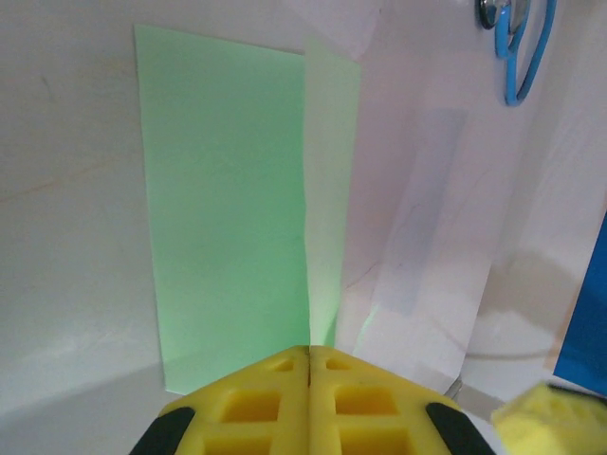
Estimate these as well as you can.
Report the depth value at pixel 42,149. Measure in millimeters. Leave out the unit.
74

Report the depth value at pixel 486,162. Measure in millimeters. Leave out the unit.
388

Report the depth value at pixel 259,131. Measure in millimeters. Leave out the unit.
117

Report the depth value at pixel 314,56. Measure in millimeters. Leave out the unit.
131

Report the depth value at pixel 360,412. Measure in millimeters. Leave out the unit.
73

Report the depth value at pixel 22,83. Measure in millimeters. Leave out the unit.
69

